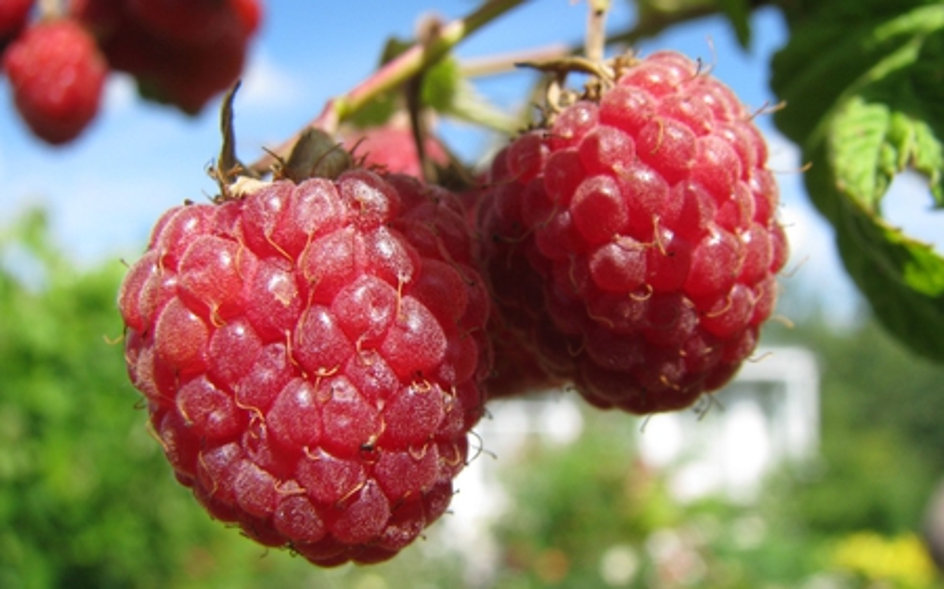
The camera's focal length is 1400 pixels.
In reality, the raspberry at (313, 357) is 0.021 meters wide.
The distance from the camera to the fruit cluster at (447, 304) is 0.076 meters.
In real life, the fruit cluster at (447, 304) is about 0.037 meters long.
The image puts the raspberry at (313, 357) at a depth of 0.074 meters.
